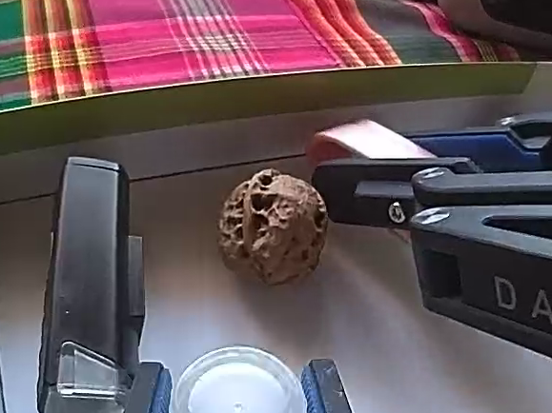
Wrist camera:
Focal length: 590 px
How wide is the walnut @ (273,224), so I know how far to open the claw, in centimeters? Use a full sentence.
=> The span of the walnut @ (273,224) from edge to edge is 2.8 centimeters.
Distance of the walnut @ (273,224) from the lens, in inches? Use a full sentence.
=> The estimated depth of the walnut @ (273,224) from the camera is 5.7 inches.
